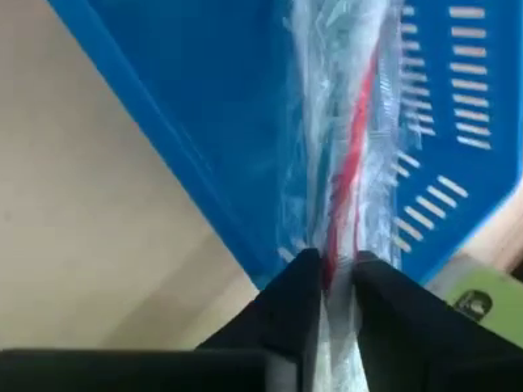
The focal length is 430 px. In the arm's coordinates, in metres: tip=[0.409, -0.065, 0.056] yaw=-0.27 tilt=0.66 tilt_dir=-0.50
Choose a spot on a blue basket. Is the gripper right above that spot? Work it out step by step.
Blue basket: at (173, 17)
Where the gripper would land: (227, 177)
Gap right in the image ≈ -0.012 m
Gap up in the image ≈ 0.054 m
Image right, in the arm's axes = (cos(yaw), sin(yaw)) = (cos(-0.27), sin(-0.27)) = (0.964, -0.267)
Image up, in the arm's axes = (-sin(yaw), cos(yaw)) = (0.267, 0.964)
Move = gap right × image right + gap up × image up = -0.012 × (0.964, -0.267) + 0.054 × (0.267, 0.964) = (0.003, 0.055) m
Goal = tip + move = (0.409, -0.065) + (0.003, 0.055) = (0.412, -0.010) m
Distance to move = √(0.003² + 0.055²) = 0.055 m
Lined up (within 0.02 m)? 0.055 ≥ 0.02, so no
